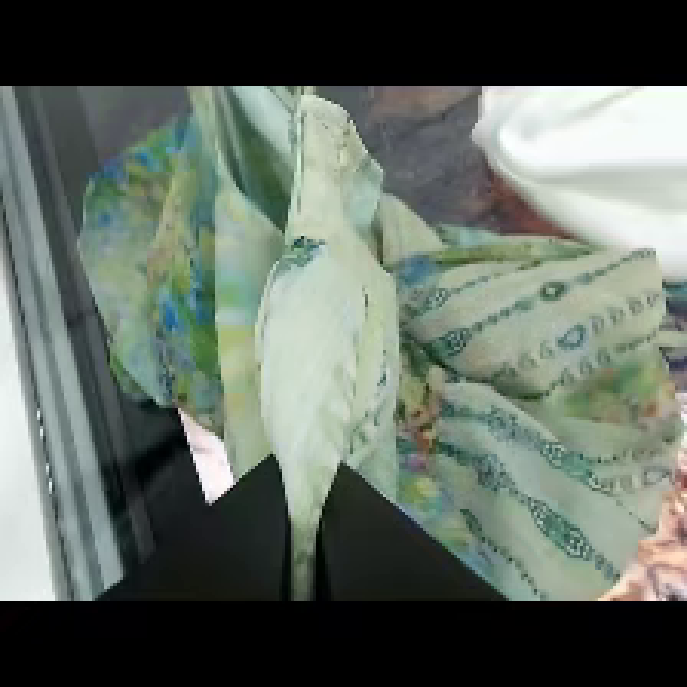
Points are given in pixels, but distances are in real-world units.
Q: How far is point (x=197, y=449) to point (x=547, y=207)? Roughly is fine.
A: roughly 291 mm
Q: Point (x=581, y=121) is how far from point (x=529, y=151)? Roughly is fine.
A: roughly 36 mm
Q: What's the depth of point (x=529, y=151) in this frame? Roughly is fine.
A: roughly 476 mm
Q: In this picture, how far from the camera is point (x=581, y=121)? Roughly is fine.
A: roughly 462 mm
Q: Point (x=151, y=213) — depth? Roughly is fine.
A: roughly 599 mm
Q: How far does point (x=522, y=207) lie from the point of view of this shot? Roughly is fine.
A: roughly 510 mm
